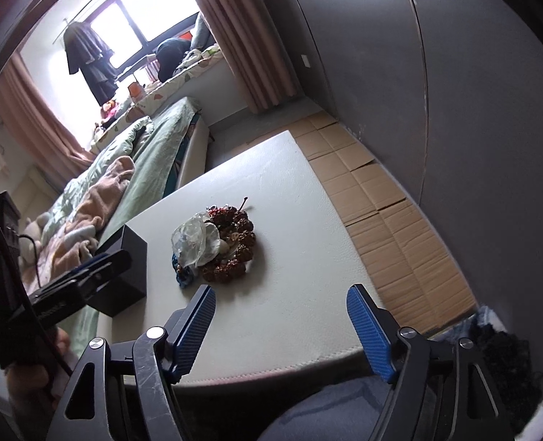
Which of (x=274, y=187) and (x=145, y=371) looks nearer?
(x=145, y=371)

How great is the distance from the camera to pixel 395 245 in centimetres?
60.4

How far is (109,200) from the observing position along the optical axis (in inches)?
21.57

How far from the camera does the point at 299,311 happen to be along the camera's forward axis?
0.577 feet

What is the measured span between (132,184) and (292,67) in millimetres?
1469

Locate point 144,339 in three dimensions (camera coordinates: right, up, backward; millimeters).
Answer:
(-49, -44, -65)

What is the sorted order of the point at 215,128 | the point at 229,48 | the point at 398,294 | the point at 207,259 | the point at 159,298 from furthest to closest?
1. the point at 215,128
2. the point at 229,48
3. the point at 398,294
4. the point at 159,298
5. the point at 207,259

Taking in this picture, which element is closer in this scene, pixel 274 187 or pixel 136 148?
pixel 274 187

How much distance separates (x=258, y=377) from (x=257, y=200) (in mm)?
210

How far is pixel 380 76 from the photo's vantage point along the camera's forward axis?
1.661 ft

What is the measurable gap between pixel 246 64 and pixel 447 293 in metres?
1.669

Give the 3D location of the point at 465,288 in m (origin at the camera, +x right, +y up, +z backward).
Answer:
(0.542, -0.184, -0.423)

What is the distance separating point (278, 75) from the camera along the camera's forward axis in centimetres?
140.7

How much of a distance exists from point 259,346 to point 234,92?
71.16 inches

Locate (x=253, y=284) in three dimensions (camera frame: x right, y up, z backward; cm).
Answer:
(-1.8, -6.3, -21.4)

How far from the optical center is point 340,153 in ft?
3.199

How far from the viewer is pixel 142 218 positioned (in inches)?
16.65

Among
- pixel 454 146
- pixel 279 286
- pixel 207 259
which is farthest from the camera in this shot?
pixel 454 146

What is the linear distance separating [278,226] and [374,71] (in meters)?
0.625

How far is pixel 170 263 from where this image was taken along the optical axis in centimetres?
29.3

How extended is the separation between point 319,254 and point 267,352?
0.100m

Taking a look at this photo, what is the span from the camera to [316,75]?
106.5 centimetres
